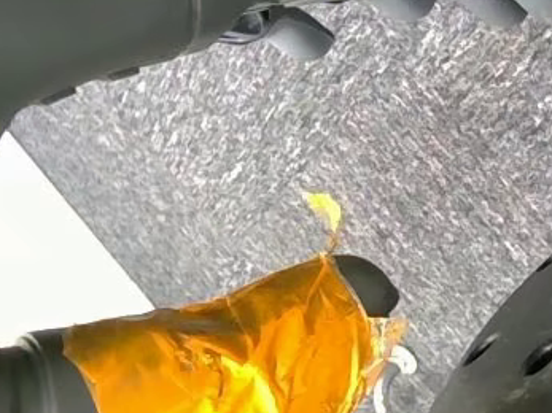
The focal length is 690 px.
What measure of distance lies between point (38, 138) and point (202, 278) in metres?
0.476

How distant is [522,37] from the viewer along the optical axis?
2.148 feet

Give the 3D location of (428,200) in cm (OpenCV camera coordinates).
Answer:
(19.4, -0.7, 85.2)

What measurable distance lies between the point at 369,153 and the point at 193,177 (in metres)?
0.398

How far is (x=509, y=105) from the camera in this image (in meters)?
0.704

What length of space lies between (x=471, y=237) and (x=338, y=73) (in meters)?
0.264

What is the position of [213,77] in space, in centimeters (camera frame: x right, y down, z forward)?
(-8.5, -18.9, 102.7)

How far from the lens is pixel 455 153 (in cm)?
78.5

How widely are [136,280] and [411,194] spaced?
2.697 ft

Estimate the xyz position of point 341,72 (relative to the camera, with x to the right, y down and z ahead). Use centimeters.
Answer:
(8.3, -16.7, 85.0)

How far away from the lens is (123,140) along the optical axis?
4.223 ft

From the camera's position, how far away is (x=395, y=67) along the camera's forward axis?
30.91 inches

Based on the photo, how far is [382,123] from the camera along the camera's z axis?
84.3 centimetres

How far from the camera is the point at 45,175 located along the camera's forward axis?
1.576m

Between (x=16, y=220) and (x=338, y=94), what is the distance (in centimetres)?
97.9

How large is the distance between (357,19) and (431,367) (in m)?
0.527

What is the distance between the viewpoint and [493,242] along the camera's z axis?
809 millimetres

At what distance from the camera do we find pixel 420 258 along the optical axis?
0.911m
